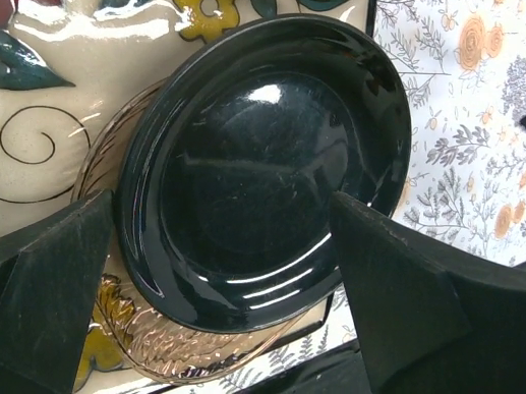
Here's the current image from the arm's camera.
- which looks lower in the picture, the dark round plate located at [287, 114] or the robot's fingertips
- the robot's fingertips
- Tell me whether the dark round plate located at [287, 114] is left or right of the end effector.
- right
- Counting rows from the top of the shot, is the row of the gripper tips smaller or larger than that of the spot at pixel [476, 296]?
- smaller
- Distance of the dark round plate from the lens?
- 185 millimetres
